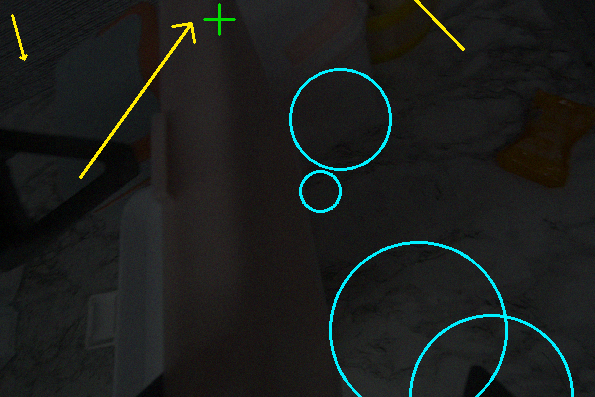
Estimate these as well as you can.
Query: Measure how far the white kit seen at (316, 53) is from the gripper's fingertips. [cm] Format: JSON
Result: {"value_cm": 26.1}
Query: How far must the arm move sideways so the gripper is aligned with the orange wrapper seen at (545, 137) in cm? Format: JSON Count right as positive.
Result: {"right_cm": 22.8}
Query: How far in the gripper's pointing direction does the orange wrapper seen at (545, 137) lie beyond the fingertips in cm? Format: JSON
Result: {"value_cm": 26.9}
